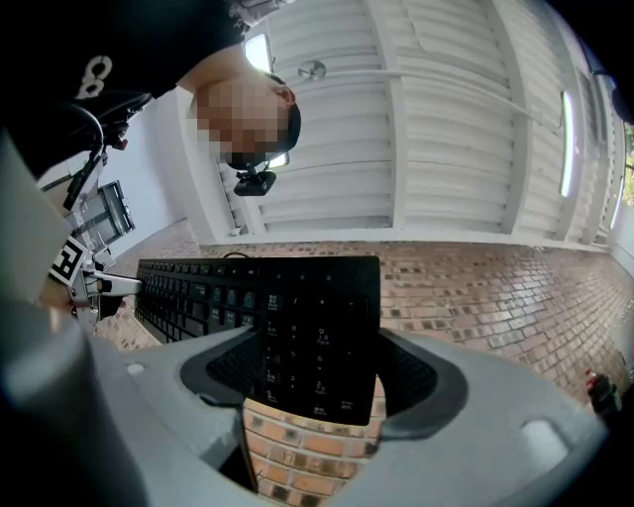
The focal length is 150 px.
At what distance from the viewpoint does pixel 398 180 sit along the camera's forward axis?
1106 millimetres

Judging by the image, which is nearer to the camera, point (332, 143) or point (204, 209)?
point (332, 143)

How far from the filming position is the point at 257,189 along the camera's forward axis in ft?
0.983

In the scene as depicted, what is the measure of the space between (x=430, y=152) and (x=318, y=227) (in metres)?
1.399

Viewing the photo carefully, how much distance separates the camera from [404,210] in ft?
4.032

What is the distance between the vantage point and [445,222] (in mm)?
1333

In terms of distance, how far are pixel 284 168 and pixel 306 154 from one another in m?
0.274

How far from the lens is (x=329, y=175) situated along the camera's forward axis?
4.564 ft

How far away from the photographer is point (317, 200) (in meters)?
1.549

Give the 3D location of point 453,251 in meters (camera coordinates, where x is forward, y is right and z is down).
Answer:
(0.887, 0.998, -0.038)

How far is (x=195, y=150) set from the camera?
1.172 m

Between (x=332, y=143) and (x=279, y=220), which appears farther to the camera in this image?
(x=279, y=220)

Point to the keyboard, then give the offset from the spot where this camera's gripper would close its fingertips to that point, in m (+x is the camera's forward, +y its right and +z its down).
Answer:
[248, 297], offset (0.002, -0.047, -0.021)

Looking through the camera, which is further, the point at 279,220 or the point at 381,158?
the point at 279,220

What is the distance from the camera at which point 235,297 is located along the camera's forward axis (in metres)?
0.110

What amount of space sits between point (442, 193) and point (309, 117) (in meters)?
1.506

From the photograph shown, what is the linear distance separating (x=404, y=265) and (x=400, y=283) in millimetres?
175

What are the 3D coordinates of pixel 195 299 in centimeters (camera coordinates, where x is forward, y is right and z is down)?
(11.9, -11.9, 4.2)
